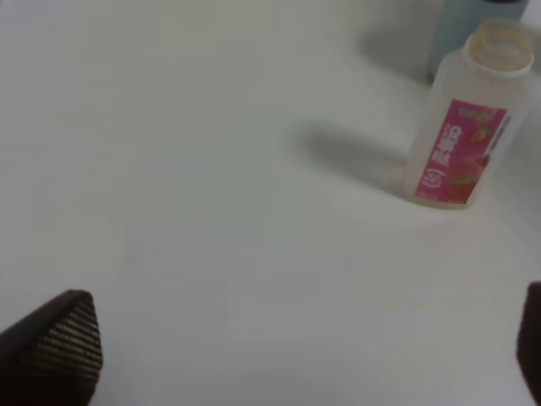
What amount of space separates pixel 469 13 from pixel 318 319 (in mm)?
271

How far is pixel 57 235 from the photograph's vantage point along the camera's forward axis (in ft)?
1.19

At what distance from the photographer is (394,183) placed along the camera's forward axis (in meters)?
0.41

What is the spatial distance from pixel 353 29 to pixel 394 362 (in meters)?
0.37

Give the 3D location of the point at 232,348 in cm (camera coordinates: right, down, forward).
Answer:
(-2.6, 8.7, 31.6)

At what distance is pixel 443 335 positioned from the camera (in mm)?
330

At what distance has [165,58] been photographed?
1.643 ft

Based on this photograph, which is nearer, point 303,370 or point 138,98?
point 303,370

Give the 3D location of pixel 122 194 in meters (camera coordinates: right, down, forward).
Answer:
(-0.115, -0.009, 0.390)

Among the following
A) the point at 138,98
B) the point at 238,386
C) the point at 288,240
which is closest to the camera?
the point at 238,386

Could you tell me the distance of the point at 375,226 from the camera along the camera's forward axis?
1.256ft

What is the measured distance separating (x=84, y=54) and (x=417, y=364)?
0.41 metres

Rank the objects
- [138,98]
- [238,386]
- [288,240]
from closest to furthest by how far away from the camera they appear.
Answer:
1. [238,386]
2. [288,240]
3. [138,98]

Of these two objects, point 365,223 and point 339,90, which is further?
point 339,90

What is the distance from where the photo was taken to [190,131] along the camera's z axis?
43.8 cm

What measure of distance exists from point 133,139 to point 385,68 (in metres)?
0.25

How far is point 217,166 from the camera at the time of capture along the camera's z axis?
414mm

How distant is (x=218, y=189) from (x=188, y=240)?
0.173ft

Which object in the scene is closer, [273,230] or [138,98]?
[273,230]

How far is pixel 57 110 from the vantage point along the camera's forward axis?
1.461 feet

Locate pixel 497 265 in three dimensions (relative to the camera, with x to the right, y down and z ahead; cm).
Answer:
(15.7, 4.2, 36.6)

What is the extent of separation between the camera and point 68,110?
446 mm
